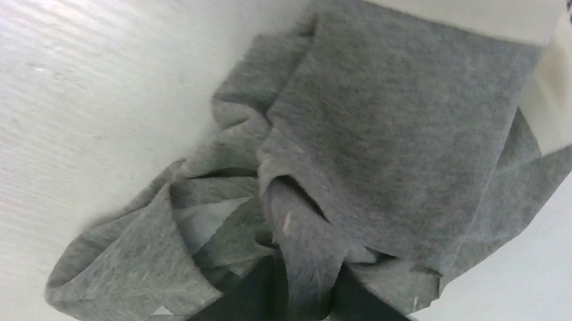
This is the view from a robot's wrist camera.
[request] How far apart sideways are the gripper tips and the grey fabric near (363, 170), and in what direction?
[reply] 0.9 inches to the right
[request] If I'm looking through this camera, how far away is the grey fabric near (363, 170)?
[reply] about 5.4 inches
